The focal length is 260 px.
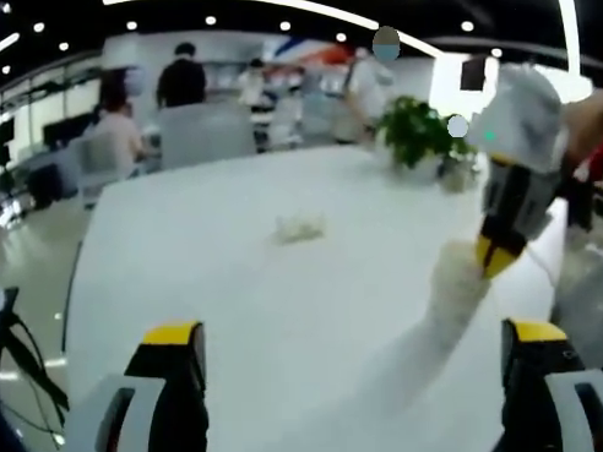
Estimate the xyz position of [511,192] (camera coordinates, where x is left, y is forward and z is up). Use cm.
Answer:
(-18.7, 17.8, 2.8)

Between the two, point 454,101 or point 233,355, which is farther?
point 454,101

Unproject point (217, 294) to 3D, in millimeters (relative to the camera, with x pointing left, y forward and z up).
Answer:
(130, 375, -103)

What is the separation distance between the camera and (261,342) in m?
0.301

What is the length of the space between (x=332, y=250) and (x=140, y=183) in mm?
797

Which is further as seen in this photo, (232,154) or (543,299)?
(232,154)

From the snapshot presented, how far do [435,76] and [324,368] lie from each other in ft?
21.695

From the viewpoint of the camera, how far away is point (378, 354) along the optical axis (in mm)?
278

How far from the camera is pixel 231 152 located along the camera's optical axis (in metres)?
1.157

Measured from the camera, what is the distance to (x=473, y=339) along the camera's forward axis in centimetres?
27.2

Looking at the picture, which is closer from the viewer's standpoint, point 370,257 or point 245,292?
point 245,292

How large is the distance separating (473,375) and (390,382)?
106mm

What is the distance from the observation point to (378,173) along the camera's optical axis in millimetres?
943

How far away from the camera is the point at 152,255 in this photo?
45.4cm

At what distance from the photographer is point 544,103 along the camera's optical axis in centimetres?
9.6

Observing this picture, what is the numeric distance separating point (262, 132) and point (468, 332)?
2.753 meters

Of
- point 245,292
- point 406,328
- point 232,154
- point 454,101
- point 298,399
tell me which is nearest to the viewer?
point 298,399

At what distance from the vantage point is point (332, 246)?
1.628ft

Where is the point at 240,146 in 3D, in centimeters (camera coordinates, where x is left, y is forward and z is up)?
(29.6, 118.0, 37.0)

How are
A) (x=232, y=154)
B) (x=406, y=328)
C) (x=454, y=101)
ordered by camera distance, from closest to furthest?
(x=406, y=328), (x=232, y=154), (x=454, y=101)

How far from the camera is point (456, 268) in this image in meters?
0.235

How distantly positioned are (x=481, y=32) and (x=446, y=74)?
171.2 cm

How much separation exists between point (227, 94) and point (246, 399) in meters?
5.226
